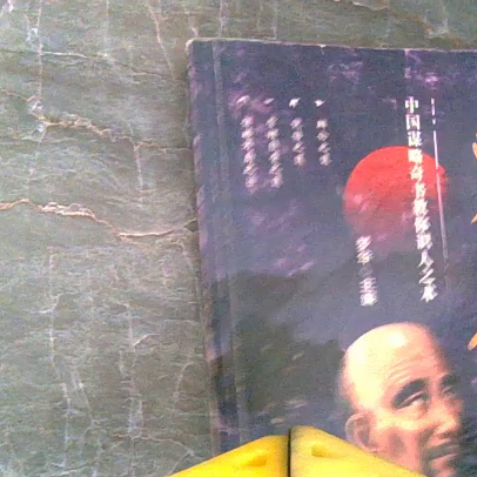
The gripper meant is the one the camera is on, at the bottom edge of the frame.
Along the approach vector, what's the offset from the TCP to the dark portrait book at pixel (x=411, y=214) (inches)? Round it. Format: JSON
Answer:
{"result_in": 3}
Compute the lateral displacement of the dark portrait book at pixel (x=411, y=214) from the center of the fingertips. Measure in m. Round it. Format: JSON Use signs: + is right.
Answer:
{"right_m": 0.04}
